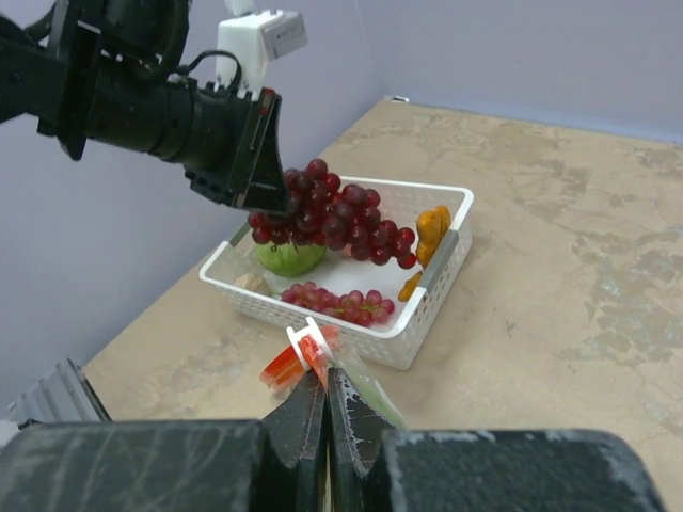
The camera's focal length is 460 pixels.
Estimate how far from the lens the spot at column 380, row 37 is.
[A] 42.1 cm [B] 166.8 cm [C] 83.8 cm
C
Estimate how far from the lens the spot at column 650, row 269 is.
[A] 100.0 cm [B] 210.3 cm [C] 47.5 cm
C
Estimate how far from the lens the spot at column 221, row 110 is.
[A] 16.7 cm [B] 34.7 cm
B
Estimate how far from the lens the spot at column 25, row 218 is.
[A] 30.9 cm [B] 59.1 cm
B
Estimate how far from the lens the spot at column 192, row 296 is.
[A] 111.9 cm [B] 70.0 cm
B
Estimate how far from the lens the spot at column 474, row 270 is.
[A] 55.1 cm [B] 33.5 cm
A
